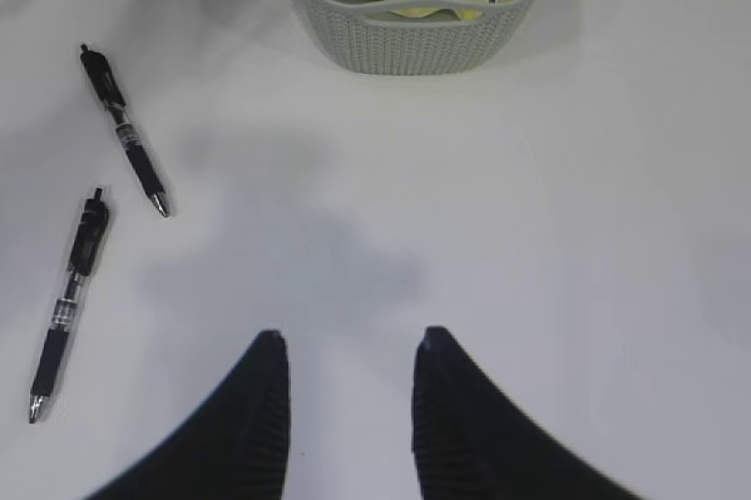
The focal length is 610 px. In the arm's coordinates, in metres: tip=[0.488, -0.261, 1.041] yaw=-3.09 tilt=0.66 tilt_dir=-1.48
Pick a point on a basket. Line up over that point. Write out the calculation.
Basket: at (372, 41)
Where the gripper would land: (354, 357)
Error right in the picture ≈ 0.015 m
Error up in the picture ≈ 0.190 m
Picture right, in the arm's axes = (cos(yaw), sin(yaw)) = (cos(-3.09), sin(-3.09)) = (-0.999, -0.052)
Picture up, in the arm's axes = (-sin(yaw), cos(yaw)) = (0.052, -0.999)
Move = error right × picture right + error up × picture up = 0.015 × (-0.999, -0.052) + 0.190 × (0.052, -0.999) = (-0.005, -0.191) m
Target = tip + move = (0.488, -0.261) + (-0.005, -0.191) = (0.483, -0.452) m
Length of the move = √((-0.005)² + (-0.191)²) = 0.191 m
Lined up to begin with (within 0.02 m)? 0.191 ≥ 0.02, so no
